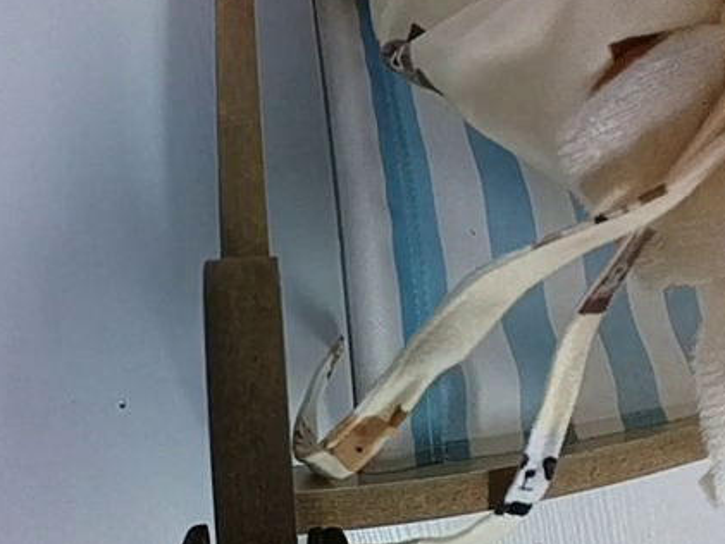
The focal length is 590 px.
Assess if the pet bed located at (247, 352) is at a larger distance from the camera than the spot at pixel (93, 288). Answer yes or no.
No.

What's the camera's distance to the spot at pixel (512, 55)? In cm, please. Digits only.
12.5

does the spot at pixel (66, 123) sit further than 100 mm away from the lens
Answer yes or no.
Yes.

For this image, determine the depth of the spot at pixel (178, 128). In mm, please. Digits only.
301

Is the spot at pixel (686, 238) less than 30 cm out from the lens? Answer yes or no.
Yes.

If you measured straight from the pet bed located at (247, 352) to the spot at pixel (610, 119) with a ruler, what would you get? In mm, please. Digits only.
82

